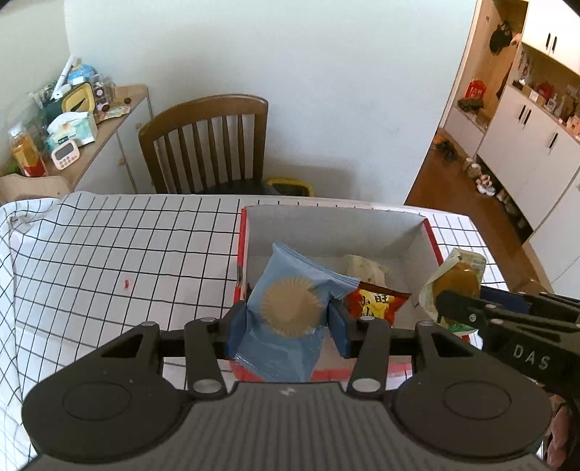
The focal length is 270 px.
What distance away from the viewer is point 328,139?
113.4cm

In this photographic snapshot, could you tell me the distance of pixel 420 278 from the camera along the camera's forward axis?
1.269ft

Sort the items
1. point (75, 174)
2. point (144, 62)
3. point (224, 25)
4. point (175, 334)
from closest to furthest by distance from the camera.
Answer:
point (175, 334) → point (75, 174) → point (224, 25) → point (144, 62)

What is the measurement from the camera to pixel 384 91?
94.0 centimetres

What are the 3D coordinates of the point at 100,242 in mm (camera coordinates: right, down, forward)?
(-357, 3, 430)

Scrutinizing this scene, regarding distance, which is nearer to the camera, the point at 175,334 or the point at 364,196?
the point at 175,334

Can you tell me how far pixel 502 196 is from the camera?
6.033 feet

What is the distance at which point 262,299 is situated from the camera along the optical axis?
0.14m

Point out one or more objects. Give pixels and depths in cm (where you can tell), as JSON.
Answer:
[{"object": "orange bottle", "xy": [24, 154]}, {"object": "checked tabletop", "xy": [108, 253], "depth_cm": 41.8}, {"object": "timer", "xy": [64, 154], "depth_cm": 50.9}, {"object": "blue packet", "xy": [286, 308], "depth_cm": 13.7}]

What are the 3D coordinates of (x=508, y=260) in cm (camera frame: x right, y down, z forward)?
(162.1, 13.9, 149.6)

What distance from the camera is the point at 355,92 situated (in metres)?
0.95

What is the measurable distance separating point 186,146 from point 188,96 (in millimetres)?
265

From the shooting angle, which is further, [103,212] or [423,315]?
[103,212]

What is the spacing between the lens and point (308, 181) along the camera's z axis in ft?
4.33

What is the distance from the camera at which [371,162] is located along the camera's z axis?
1.24 metres

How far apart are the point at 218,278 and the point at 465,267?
347 millimetres

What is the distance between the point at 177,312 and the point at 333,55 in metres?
0.98

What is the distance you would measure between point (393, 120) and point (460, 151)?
69.46 inches
